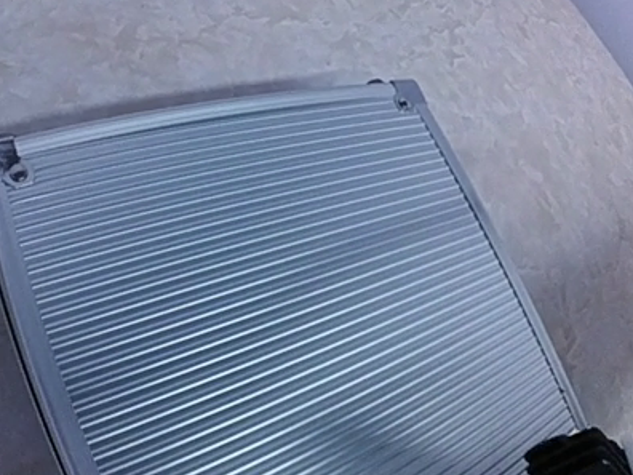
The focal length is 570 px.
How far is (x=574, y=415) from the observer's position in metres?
0.228

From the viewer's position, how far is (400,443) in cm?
18.4

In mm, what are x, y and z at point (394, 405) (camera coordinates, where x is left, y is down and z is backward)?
(-27, 58, -190)

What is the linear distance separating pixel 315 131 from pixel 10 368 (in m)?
0.155

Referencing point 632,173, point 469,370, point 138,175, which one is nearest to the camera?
point 138,175

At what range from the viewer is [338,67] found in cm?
35.3

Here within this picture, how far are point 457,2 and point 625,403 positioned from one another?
36.2 cm

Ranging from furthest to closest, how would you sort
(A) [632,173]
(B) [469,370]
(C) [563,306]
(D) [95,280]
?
(A) [632,173] > (C) [563,306] > (B) [469,370] > (D) [95,280]

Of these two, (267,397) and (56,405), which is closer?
(56,405)

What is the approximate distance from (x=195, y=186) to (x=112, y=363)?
0.069 m

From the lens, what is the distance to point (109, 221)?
0.573 feet

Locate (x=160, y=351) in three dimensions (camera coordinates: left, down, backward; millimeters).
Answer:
(47, 34, -164)

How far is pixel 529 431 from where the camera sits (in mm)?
212

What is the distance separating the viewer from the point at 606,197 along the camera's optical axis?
0.439 m

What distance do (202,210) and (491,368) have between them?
0.423 feet

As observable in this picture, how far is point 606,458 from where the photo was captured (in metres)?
0.128

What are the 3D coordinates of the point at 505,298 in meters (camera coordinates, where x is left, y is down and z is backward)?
(-0.083, 0.026, -0.238)

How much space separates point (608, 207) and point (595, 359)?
0.152 meters

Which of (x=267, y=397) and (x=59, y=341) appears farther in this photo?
(x=267, y=397)

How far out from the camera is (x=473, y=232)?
0.807 feet

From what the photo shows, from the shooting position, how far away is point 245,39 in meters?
0.328

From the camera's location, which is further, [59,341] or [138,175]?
[138,175]
